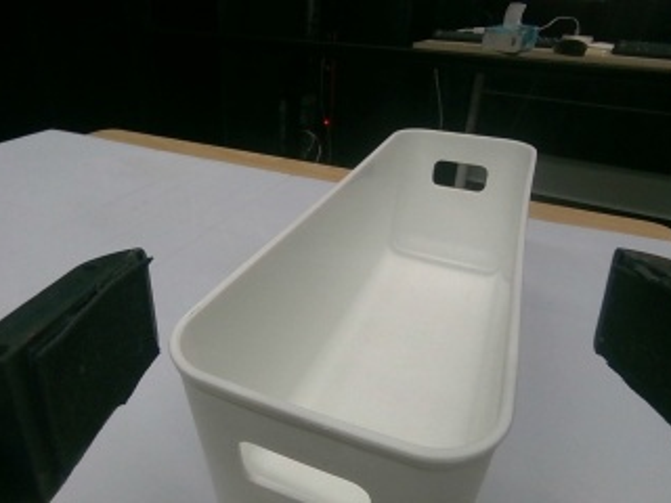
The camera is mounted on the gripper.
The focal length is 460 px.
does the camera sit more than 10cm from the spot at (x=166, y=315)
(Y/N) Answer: Y.
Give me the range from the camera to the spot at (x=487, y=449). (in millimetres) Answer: Around 106mm.
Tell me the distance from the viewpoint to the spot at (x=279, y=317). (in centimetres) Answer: Maybe 20.5cm.
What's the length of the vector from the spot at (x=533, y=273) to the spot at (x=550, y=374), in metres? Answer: Somewhere around 0.112m.
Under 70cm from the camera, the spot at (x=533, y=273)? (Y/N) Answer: Y.
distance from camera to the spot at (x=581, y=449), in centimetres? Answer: Close to 22.0cm.
